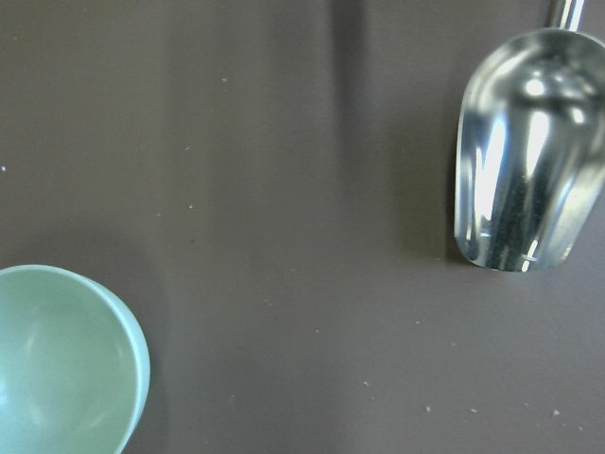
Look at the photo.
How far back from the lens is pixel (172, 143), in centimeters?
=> about 31.7 cm
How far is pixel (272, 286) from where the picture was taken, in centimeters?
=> about 30.2 cm
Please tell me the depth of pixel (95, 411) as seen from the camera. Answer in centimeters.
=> about 30.1 cm
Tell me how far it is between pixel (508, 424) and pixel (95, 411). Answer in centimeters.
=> about 27.8 cm
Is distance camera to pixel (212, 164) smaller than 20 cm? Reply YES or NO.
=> NO
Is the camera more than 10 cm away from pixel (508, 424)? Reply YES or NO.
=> YES
